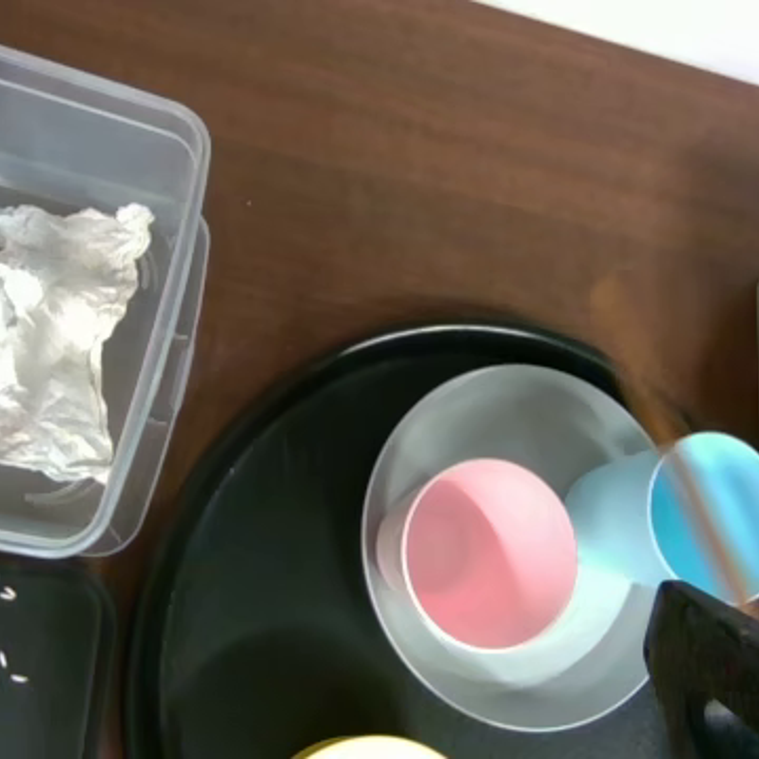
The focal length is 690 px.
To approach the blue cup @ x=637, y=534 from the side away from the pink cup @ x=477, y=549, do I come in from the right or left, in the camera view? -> right
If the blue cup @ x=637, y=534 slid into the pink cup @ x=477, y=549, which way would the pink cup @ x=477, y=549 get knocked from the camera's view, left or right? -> left
